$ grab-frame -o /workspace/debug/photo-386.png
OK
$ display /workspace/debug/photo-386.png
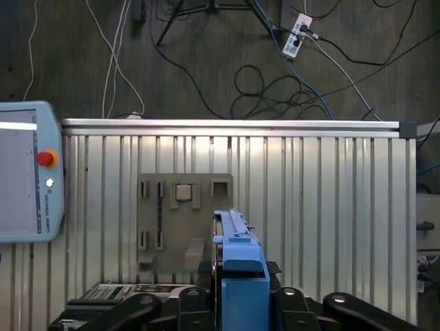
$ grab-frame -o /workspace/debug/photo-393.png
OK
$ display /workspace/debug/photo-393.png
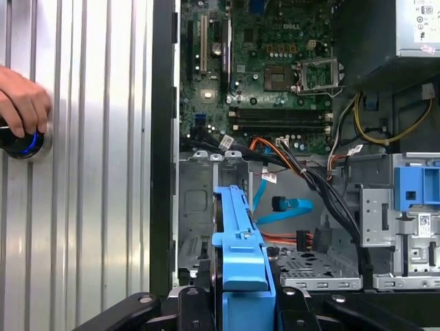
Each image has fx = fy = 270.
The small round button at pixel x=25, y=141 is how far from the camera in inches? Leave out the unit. 15.3
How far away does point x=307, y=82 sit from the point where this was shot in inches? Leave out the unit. 16.7
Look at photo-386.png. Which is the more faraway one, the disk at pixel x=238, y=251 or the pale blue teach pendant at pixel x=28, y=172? pale blue teach pendant
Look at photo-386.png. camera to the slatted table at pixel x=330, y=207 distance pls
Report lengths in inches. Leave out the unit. 23.8
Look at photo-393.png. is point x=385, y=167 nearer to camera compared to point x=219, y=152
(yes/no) yes
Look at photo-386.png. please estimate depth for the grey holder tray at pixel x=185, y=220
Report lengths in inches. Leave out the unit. 23.4
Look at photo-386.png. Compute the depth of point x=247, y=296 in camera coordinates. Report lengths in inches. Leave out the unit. 4.7
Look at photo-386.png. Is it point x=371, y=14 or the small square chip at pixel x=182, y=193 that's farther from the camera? point x=371, y=14
